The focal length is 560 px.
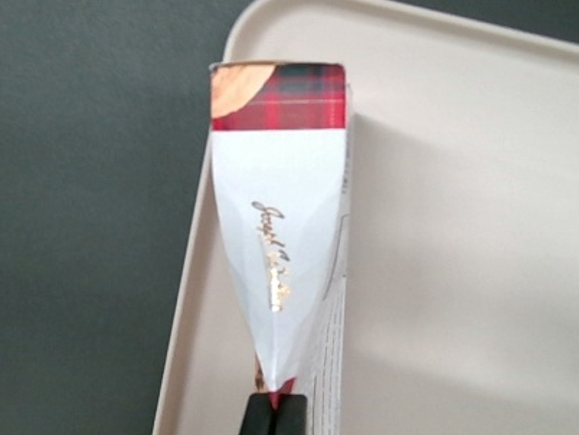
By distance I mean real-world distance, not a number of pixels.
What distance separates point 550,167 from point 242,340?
16.4 cm

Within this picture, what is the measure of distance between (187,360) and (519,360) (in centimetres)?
15.9

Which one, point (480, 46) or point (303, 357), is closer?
point (303, 357)

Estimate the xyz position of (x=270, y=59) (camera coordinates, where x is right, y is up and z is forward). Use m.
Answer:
(-0.008, 0.071, 0.254)

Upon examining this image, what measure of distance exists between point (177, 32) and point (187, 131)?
4.4cm

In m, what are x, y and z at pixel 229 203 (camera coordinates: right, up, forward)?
(-0.017, 0.004, 0.158)

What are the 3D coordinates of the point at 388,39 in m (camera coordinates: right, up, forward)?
(0.044, 0.078, 0.247)

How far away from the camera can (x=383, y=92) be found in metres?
0.250

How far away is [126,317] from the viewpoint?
27.6 centimetres

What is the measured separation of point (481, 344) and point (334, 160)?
0.150 meters

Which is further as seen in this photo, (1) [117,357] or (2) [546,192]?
(1) [117,357]

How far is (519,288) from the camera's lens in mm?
253

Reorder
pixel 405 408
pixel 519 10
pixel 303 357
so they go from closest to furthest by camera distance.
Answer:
pixel 303 357
pixel 519 10
pixel 405 408

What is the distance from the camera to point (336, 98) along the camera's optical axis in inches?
6.19

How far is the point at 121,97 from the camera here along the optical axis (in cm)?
26.2

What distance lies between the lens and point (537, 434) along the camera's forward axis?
26.0cm

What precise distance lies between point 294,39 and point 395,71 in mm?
47

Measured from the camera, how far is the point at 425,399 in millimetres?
263

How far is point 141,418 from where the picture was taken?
282 mm

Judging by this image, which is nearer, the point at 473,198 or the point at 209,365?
the point at 473,198

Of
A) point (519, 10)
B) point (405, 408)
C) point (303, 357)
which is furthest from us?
point (405, 408)

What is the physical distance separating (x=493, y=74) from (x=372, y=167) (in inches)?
2.63

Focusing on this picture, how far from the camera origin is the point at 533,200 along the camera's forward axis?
0.815 feet
